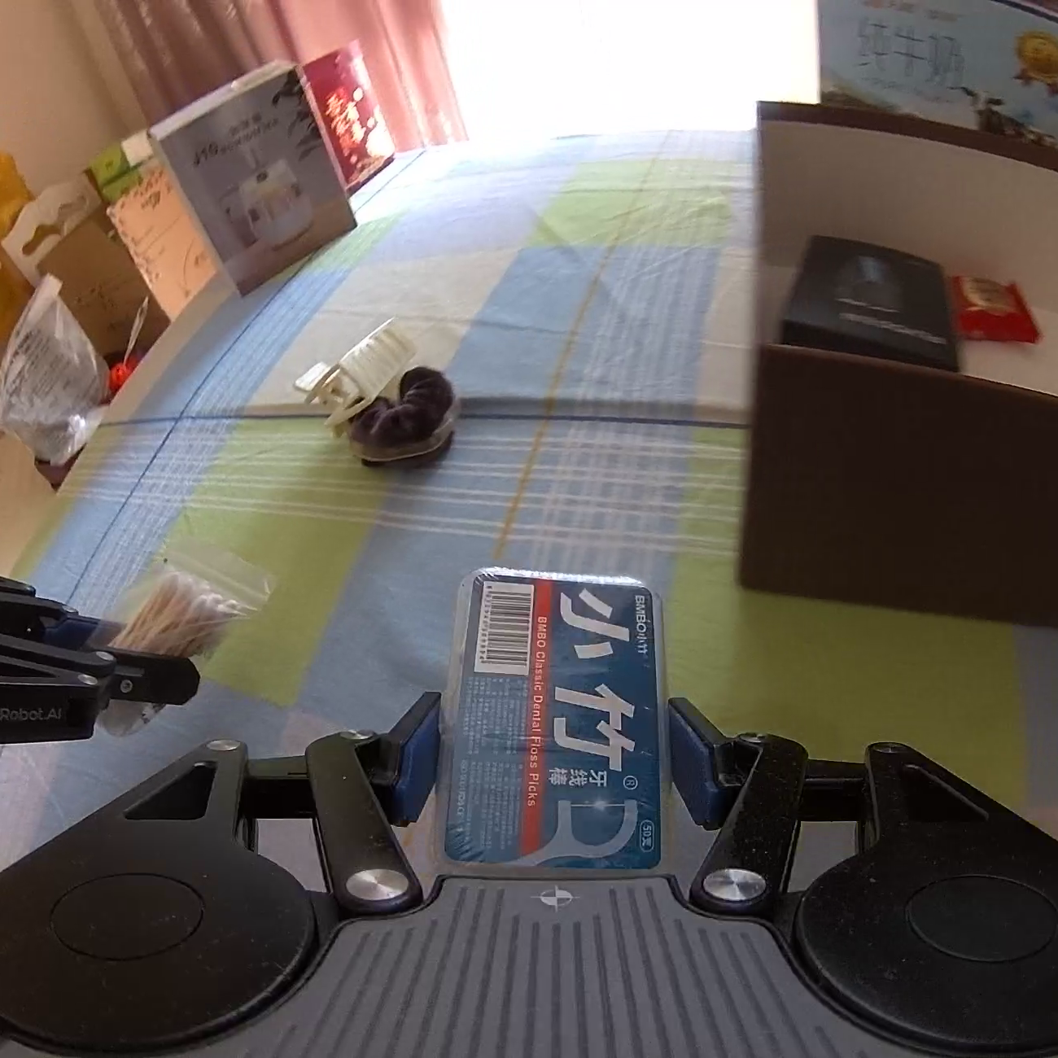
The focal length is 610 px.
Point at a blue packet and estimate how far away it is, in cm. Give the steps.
Location: (554, 769)
Edges: (442, 720), (665, 726)
Size in pixels = √((665 - 442)² + (726 - 720)²) = 223 px
True size ≈ 4.7 cm
Depth = focal length · true size / size in pixels = 610 · 4.7 / 223 = 12.9 cm
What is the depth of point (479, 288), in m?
0.388
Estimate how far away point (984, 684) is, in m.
0.189
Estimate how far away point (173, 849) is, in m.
0.056
